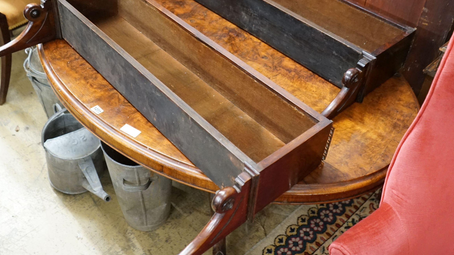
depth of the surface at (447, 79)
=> ~144.1 centimetres
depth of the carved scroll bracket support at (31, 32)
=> ~197.2 centimetres
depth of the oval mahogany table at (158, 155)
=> ~167.7 centimetres
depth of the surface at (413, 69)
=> ~197.5 centimetres
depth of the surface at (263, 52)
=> ~202.5 centimetres
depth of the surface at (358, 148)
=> ~169.7 centimetres
